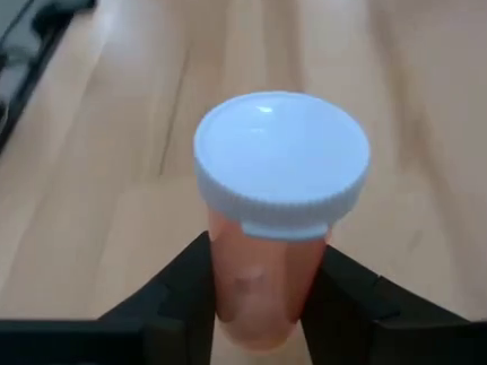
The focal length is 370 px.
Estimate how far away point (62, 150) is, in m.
0.209
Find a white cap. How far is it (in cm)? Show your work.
Position in the image: (284, 149)
Edge pixels: (197, 166), (367, 166)
Size in the image = 367 − 197 = 170 px
True size ≈ 2.5 cm
Distance from the camera = focal length × true size / size in the image = 370 × 2.5 / 170 = 5.4 cm
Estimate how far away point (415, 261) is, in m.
0.126
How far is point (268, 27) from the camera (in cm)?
23.1
